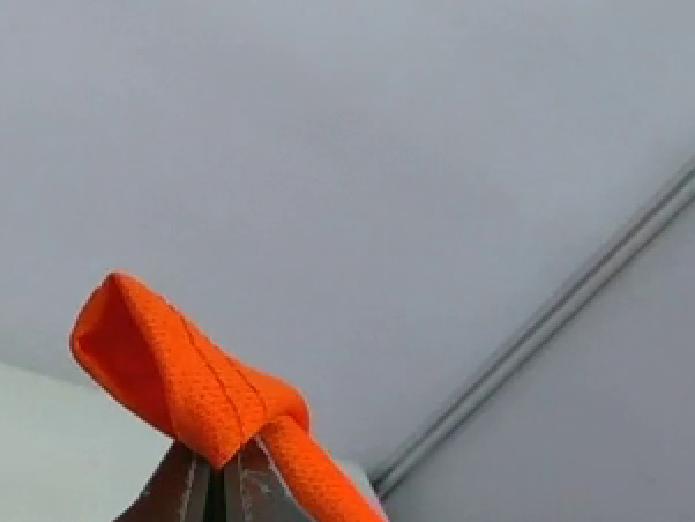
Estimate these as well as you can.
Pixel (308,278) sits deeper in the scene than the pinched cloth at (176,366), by 33 inches.
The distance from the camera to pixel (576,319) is 44 inches.
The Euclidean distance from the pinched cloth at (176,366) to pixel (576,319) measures 41 inches.
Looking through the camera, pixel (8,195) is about 31 inches away.
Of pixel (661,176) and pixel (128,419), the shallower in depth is pixel (128,419).
